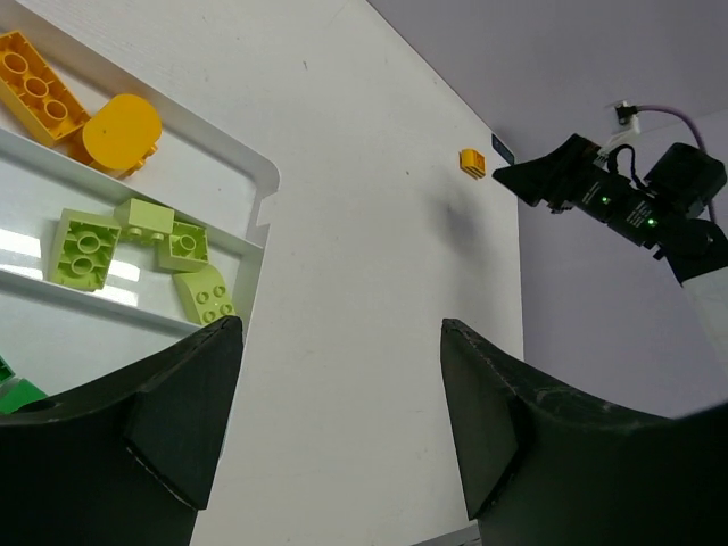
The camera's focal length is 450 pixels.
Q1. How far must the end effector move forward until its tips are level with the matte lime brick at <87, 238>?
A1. 12.4 centimetres.

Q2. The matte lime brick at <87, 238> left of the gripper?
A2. Yes.

